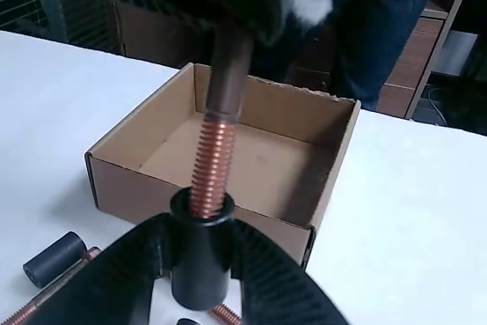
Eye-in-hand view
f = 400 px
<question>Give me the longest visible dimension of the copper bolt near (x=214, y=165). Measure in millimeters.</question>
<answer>56 millimeters</answer>
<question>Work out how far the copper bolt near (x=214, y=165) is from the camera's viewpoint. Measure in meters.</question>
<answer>0.117 meters</answer>
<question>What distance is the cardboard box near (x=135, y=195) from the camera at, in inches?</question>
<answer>10.7 inches</answer>
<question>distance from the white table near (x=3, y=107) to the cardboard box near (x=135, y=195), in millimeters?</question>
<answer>214 millimeters</answer>
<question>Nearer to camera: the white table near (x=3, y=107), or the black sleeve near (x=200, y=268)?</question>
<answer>The black sleeve</answer>
